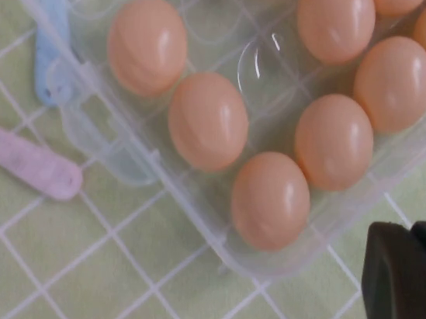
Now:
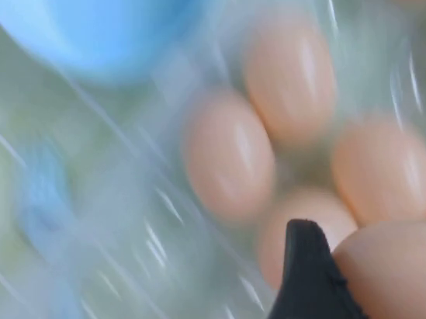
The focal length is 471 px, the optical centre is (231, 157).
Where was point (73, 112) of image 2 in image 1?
out of view
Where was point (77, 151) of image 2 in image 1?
out of view
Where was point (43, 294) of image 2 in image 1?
out of view
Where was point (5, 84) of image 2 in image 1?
out of view
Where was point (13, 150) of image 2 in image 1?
out of view
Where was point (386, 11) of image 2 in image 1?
out of view
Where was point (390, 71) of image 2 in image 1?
out of view
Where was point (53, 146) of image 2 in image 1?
out of view
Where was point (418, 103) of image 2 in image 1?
out of view
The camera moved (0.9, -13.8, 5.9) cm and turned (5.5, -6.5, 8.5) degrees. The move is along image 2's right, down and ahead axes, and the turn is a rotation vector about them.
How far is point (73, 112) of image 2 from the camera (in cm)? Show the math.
Match in image 1: out of view, so can't triangulate
Depth by eye ≈ 28.0 cm
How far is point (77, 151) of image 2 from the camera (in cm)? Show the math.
Match in image 1: out of view, so can't triangulate
Depth by eye ≈ 27.5 cm
